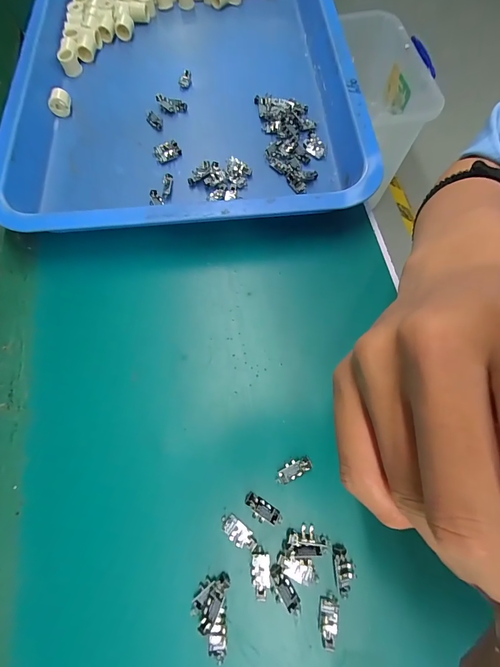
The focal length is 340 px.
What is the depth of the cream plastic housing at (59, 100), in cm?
36.2
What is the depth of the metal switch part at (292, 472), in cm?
23.3
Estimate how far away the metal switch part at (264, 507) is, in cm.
22.3
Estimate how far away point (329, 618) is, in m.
0.199
